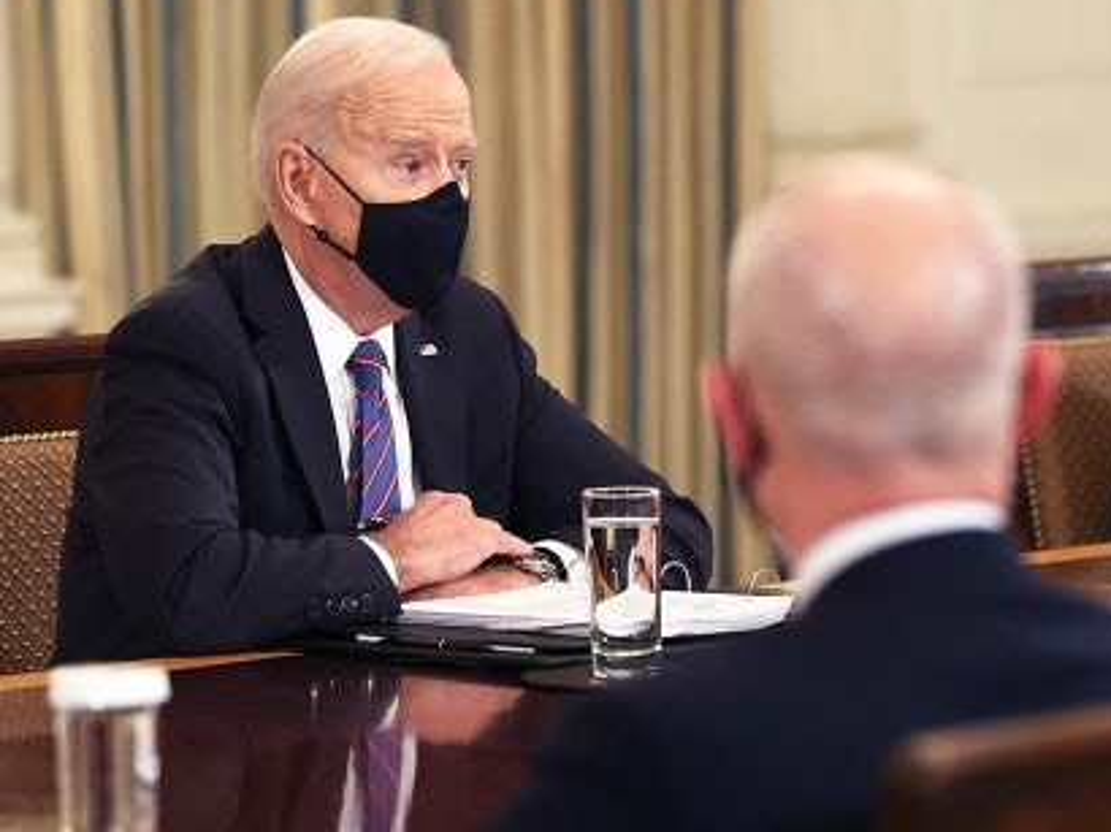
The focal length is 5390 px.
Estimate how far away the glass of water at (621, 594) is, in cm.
475.1
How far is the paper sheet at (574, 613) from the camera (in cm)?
529.4
